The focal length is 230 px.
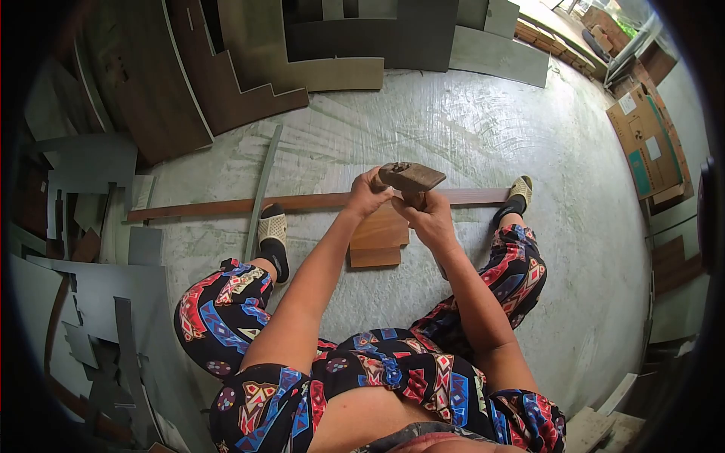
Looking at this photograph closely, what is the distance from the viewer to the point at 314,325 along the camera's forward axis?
1.042 ft

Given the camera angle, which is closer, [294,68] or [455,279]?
[455,279]

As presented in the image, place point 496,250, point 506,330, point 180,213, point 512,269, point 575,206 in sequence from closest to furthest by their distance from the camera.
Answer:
point 506,330 < point 512,269 < point 496,250 < point 180,213 < point 575,206

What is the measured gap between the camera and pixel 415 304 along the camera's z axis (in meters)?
0.63

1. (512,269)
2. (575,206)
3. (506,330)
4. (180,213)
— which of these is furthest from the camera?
(575,206)

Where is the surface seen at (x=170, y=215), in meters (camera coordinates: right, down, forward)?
(-0.728, 0.000, 0.646)

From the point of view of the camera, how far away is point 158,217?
2.093 ft

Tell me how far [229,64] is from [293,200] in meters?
0.55

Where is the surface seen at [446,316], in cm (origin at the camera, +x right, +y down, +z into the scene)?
(16.2, 19.9, 40.7)

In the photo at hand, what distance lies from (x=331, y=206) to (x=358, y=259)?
0.17 metres

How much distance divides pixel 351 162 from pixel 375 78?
13.56 inches

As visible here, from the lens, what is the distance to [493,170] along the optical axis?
2.468ft

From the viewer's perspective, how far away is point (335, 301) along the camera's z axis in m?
0.62

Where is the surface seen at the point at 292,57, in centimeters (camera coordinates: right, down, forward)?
(-25.9, -56.8, 66.6)

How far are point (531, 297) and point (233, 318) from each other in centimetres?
47.3

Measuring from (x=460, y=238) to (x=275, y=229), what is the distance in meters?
0.55

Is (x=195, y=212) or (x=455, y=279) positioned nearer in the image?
(x=455, y=279)

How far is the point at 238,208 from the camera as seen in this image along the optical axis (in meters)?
0.66

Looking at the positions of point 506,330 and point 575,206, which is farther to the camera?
point 575,206

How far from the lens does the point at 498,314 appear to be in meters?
0.29

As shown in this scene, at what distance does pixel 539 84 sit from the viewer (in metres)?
0.93

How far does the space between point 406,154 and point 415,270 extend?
0.37m

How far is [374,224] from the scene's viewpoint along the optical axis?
0.65 meters
